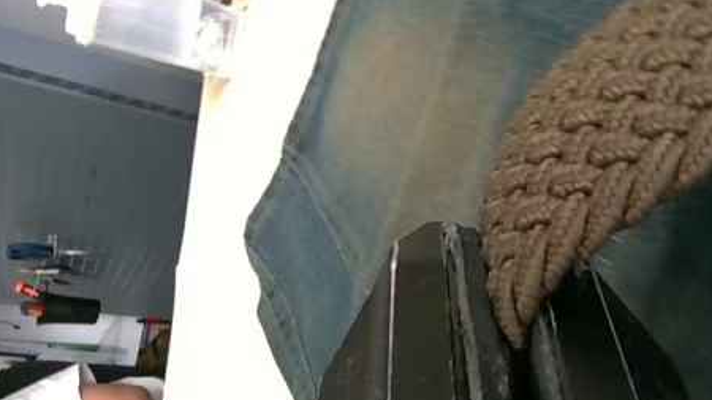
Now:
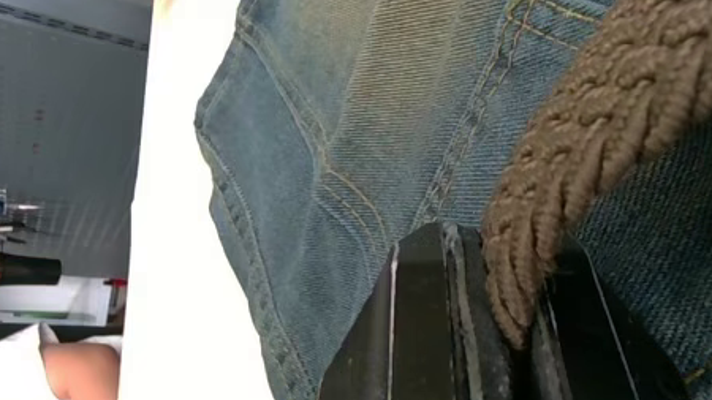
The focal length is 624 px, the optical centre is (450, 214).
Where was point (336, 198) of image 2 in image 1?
hidden
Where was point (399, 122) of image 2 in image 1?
hidden
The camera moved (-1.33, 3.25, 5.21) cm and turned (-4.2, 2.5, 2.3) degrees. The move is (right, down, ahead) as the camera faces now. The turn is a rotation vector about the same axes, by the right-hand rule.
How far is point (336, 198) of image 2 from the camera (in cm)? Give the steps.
Match in image 1: hidden, so can't triangulate
Depth by eye ~ 17.8 cm
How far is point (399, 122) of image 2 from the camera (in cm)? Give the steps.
Match in image 1: hidden, so can't triangulate
Depth by eye ~ 15.9 cm
